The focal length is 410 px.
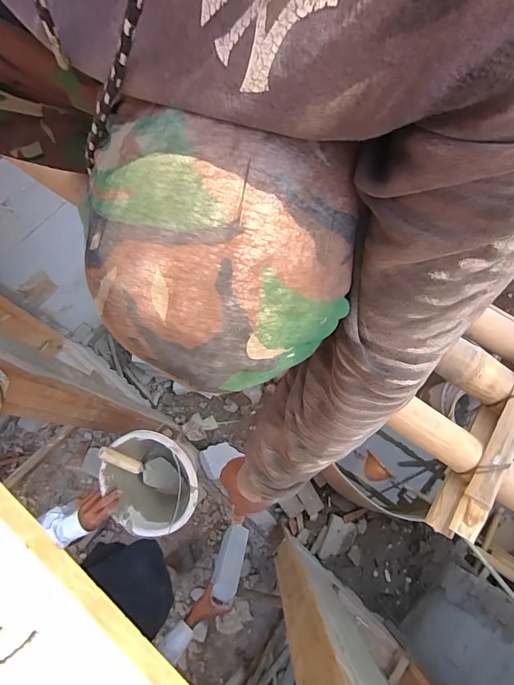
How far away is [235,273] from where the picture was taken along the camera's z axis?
192 mm

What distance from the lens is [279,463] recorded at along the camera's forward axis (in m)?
0.43

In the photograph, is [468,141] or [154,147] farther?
[154,147]

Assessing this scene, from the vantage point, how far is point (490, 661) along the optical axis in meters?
1.68

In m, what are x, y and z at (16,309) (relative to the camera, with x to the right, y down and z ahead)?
(-0.993, -0.137, 1.686)

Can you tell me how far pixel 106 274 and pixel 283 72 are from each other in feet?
0.40

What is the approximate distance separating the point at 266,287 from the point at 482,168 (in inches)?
3.98

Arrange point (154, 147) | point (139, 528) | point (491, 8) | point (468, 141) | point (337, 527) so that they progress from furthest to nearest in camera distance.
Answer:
point (337, 527), point (139, 528), point (154, 147), point (468, 141), point (491, 8)

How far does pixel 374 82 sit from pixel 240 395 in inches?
102.86

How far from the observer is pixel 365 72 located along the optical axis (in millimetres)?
162

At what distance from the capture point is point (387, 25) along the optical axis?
149mm

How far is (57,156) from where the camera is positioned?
23.37 inches

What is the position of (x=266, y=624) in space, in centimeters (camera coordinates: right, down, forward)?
(5.8, 162.8, 236.0)

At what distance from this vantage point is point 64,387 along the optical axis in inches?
39.15

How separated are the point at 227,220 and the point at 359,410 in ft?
0.62

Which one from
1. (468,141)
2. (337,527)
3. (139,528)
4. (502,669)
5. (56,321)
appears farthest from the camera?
(337,527)

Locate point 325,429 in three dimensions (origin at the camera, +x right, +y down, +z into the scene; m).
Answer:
(0.058, 0.073, 0.345)

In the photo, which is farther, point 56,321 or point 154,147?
point 56,321

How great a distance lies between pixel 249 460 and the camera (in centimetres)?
46.7

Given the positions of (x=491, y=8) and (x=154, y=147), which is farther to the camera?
(x=154, y=147)

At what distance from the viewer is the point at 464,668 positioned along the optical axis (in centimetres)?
177.2

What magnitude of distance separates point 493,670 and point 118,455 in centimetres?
175.5

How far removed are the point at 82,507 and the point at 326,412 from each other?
0.94 metres
